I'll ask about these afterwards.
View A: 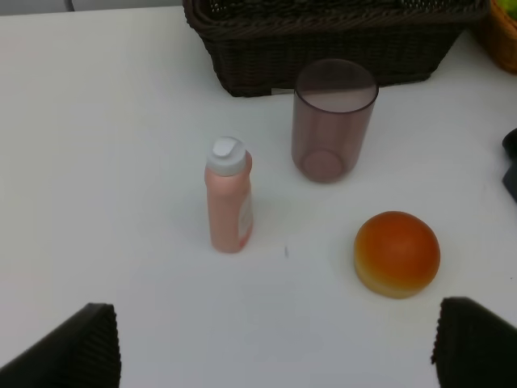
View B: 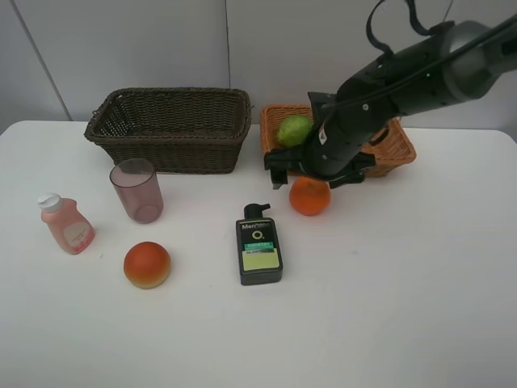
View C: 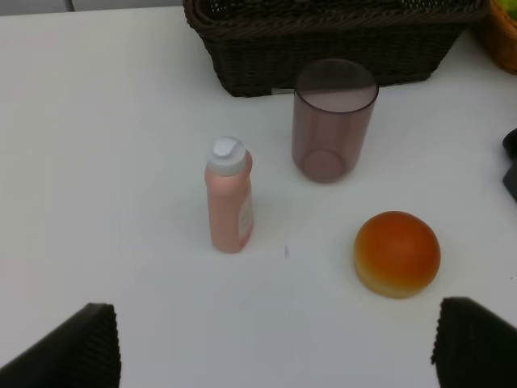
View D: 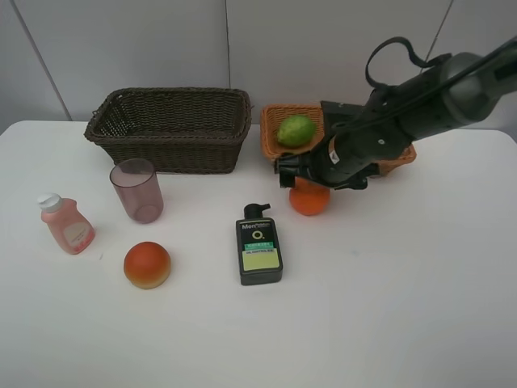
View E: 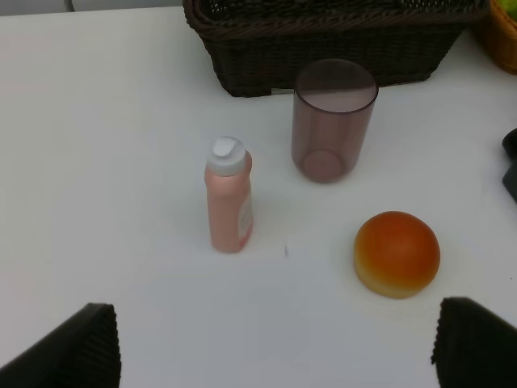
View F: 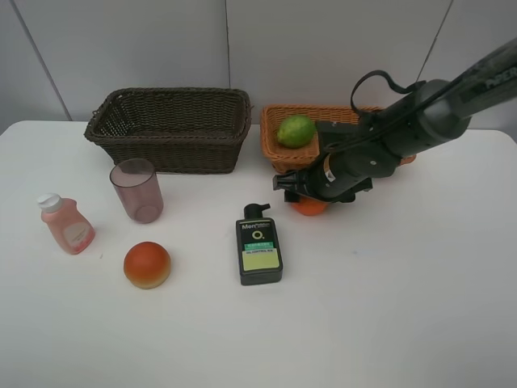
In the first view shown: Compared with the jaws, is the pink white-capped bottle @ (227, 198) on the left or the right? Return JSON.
{"estimate": "left"}
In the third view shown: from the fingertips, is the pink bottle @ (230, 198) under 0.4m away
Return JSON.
{"estimate": true}
